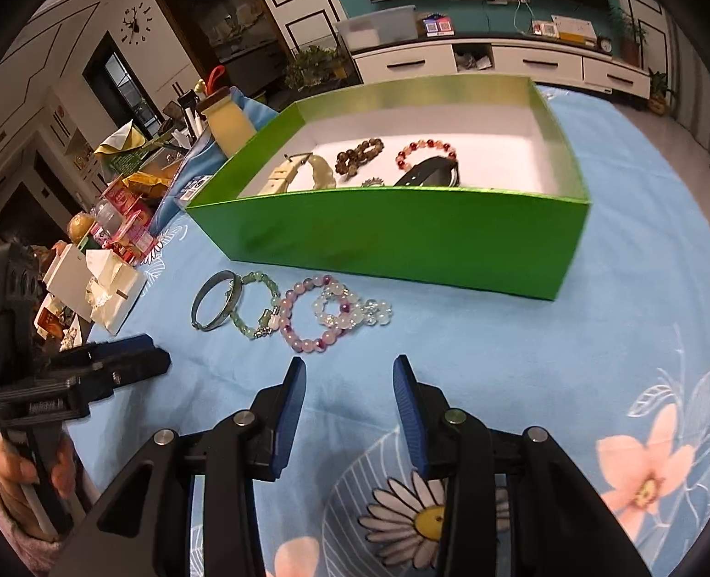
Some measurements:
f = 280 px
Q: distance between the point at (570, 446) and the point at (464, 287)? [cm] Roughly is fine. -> About 11 centimeters.
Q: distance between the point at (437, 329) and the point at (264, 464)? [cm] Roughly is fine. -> About 12 centimeters.
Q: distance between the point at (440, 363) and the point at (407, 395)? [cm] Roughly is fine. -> About 6 centimeters.
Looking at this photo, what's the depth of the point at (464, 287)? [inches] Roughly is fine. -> 6 inches from the camera.
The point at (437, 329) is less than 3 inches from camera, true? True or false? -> false
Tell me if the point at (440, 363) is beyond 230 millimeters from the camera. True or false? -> false
